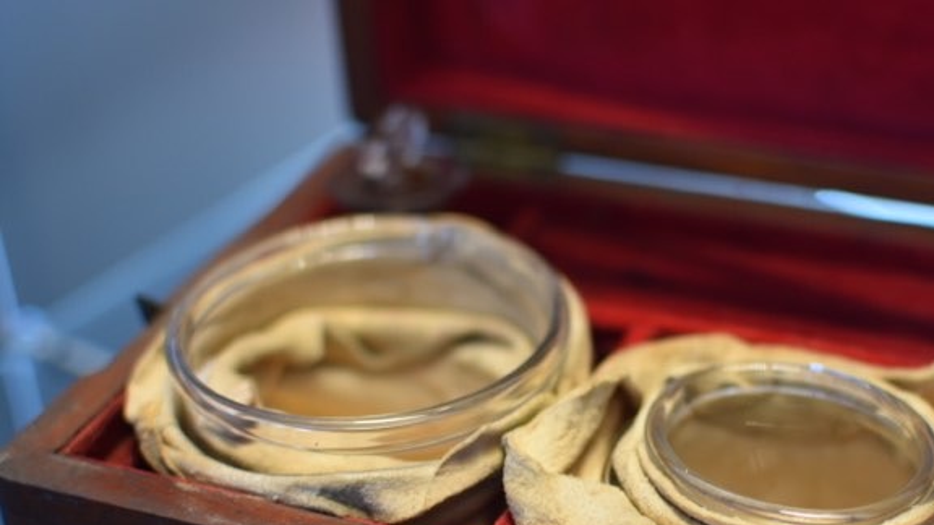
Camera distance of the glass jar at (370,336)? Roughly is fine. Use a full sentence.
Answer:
The estimated depth of the glass jar at (370,336) from the camera is 40 cm.
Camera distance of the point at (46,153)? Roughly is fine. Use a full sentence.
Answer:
The estimated depth of the point at (46,153) from the camera is 46 cm.
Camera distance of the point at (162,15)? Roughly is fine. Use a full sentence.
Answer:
The estimated depth of the point at (162,15) from the camera is 48 cm.
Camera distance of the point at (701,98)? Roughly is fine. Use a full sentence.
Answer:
The estimated depth of the point at (701,98) from the camera is 44 cm.
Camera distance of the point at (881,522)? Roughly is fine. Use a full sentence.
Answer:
The estimated depth of the point at (881,522) from the camera is 33 cm.
